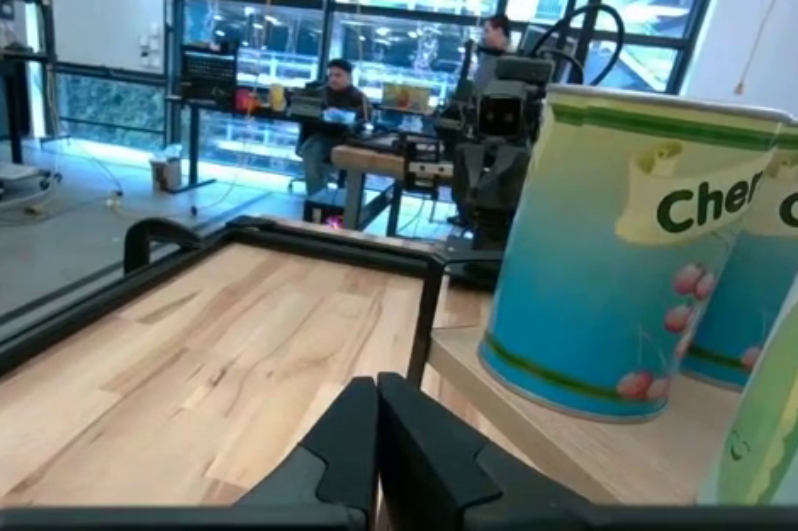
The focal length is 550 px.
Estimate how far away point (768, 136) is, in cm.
14.4
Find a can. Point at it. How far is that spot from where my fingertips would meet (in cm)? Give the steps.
Where the fingertips would meet: pixel (374, 399), depth: about 11.0 cm
Can: pixel (647, 163), depth: about 15.1 cm
Forward = object depth - fingertip depth = 15.1 - 11.0 = 4.1 cm
Right of the fingertips: about 8.0 cm
Down from the fingertips: about -5.8 cm
Distance = sqrt(forward^2 + right^2 + down^2) = sqrt(4.1^2 + 8.0^2 + (-5.8)^2) = 10.7 cm
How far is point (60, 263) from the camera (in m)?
2.985
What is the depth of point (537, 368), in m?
0.183
